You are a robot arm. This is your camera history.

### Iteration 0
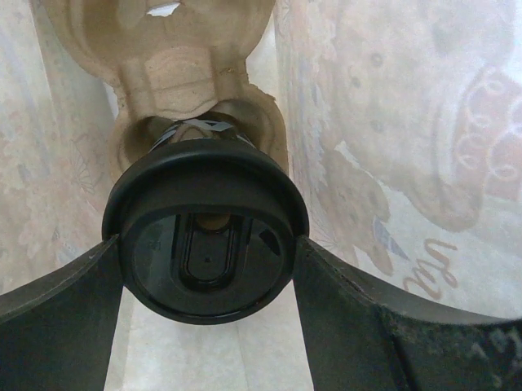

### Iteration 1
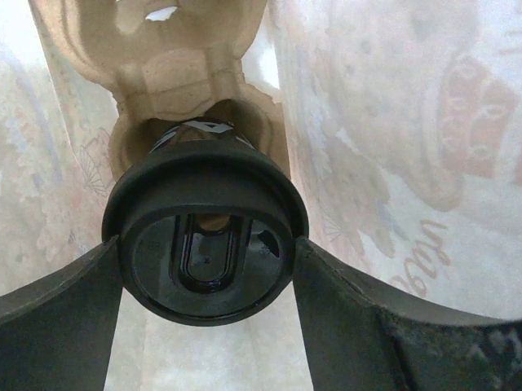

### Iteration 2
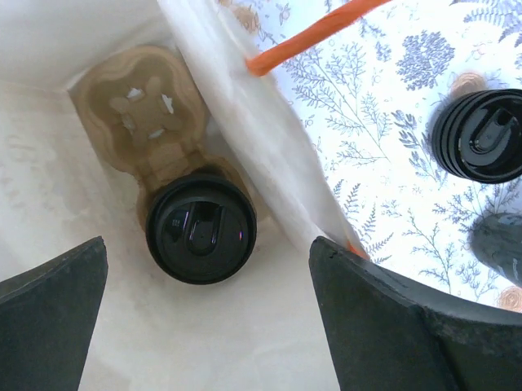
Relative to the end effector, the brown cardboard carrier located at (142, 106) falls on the left.
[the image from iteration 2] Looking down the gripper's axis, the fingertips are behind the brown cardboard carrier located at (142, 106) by 207 millimeters.
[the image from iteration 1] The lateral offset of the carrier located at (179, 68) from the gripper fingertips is 18 millimeters left.
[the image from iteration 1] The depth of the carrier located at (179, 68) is 209 millimeters.
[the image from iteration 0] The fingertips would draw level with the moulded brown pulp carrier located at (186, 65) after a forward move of 121 millimeters.
